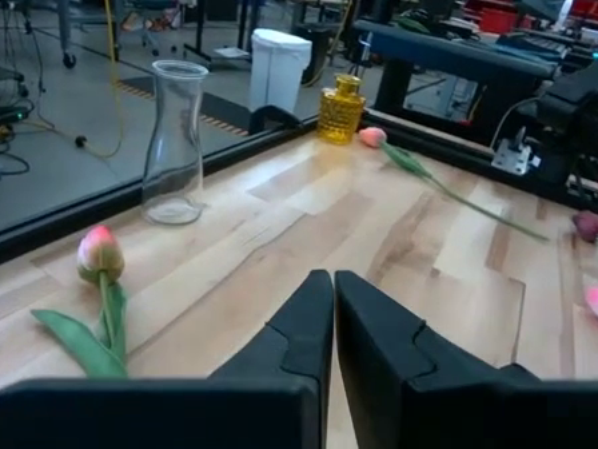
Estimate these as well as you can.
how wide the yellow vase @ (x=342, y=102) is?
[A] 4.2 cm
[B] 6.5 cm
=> B
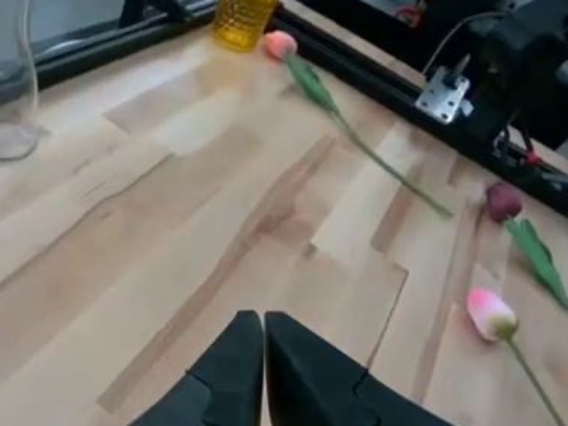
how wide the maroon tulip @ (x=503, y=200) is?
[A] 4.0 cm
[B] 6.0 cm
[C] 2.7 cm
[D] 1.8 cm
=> A
